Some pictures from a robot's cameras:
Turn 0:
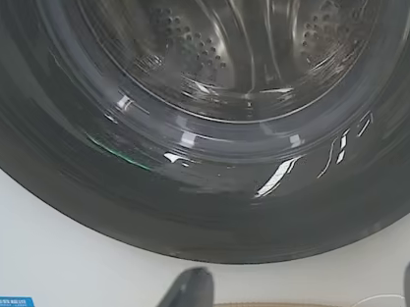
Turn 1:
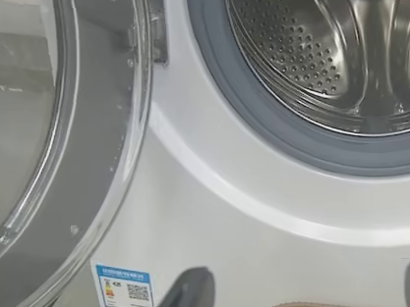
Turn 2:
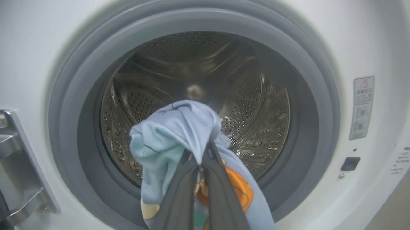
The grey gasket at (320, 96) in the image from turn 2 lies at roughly 17.4 cm from the camera.
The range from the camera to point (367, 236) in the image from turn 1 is 51.0 cm.
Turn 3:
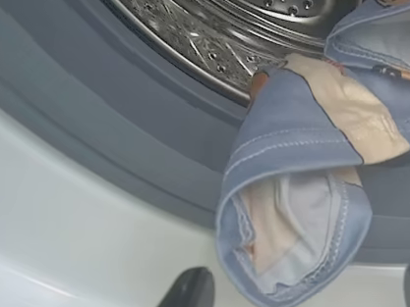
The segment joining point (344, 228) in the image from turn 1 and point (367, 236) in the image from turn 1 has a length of 2.7 cm.
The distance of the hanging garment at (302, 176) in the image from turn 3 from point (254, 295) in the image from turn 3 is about 4.6 cm.
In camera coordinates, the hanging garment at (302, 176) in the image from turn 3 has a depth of 17.2 cm.
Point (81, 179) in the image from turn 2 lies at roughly 18.7 cm from the camera.
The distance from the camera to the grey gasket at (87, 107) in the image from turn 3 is 17.9 cm.
